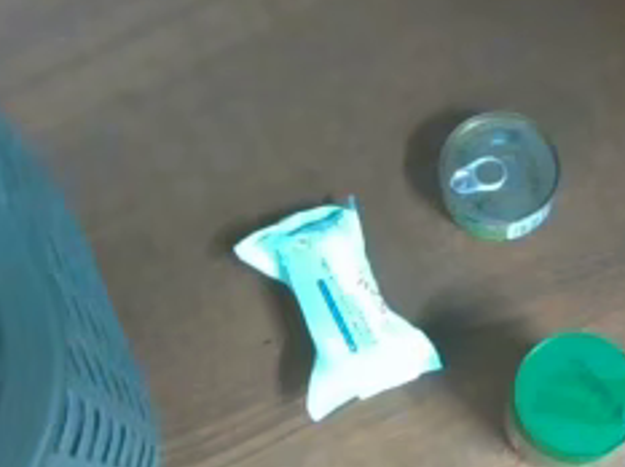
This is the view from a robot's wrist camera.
the package distance from lens (centimeters): 52.4
spatial distance the package near x=304, y=250 to the tin can near x=500, y=157 (centimeters): 13.5
the tin can near x=500, y=157 grasp width (centimeters): 7.1
